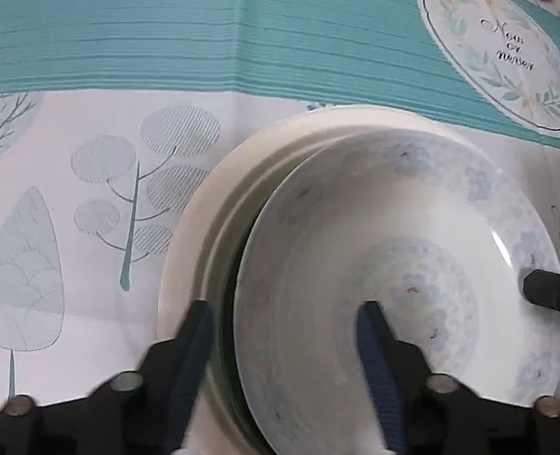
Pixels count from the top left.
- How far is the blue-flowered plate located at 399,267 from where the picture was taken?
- 180 mm.
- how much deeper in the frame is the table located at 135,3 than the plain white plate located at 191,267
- 66 mm.
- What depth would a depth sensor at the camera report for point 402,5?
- 269 mm.
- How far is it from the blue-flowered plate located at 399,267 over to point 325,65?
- 139 mm.
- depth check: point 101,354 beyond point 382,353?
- Yes.
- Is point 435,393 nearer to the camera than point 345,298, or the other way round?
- Point 435,393.
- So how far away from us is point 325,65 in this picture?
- 230 mm.
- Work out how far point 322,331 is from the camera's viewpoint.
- 162 mm.
